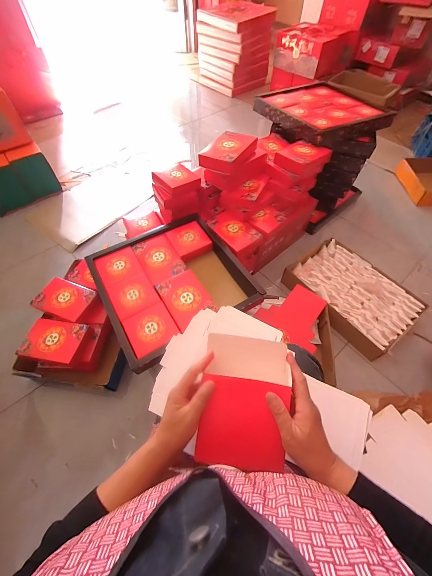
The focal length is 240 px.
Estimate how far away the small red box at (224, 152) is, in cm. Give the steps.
Edge pixels: (209, 169), (250, 135)
Physical size ≈ 18.4 cm
Apparent size = √((250 - 209)² + (169 - 135)²) = 53 px
Distance from the camera = focal length · physical size / apparent size = 240 · 18.4 / 53 = 83.3 cm
